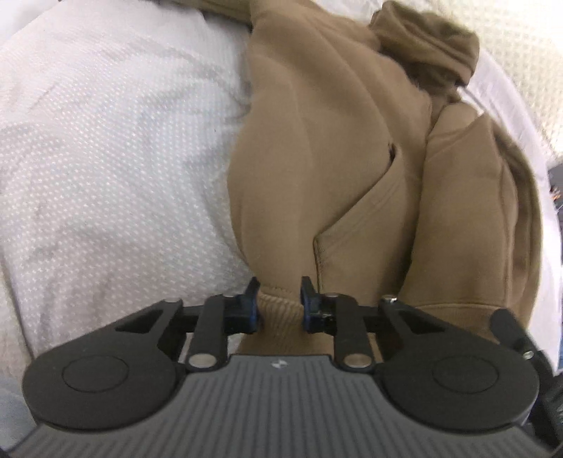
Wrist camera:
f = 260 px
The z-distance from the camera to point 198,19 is 27.2 cm.
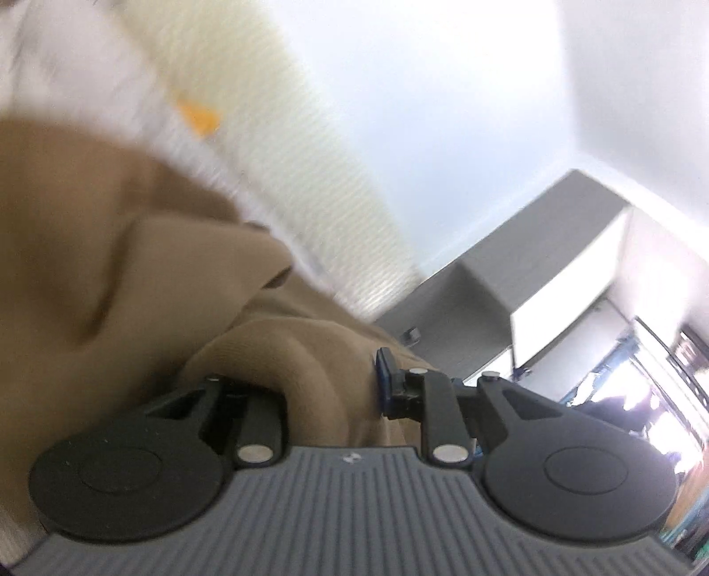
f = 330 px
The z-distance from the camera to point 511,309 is 160.6 cm.
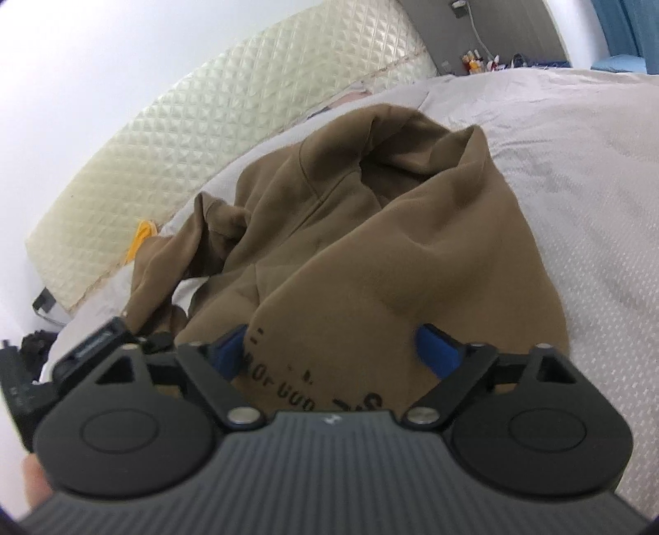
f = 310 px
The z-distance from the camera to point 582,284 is 17.3 cm.
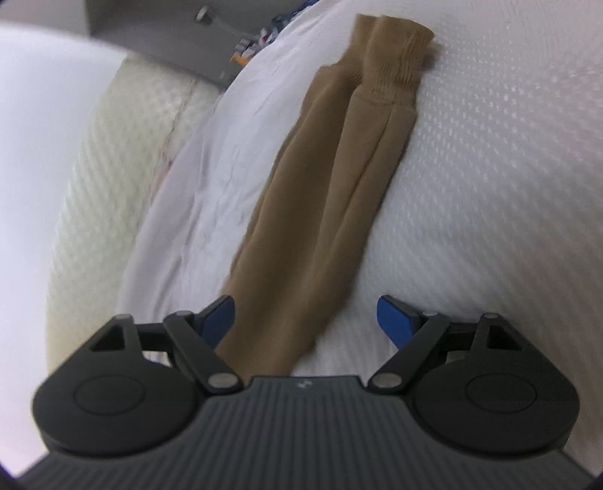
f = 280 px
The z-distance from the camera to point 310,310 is 16.4 cm.
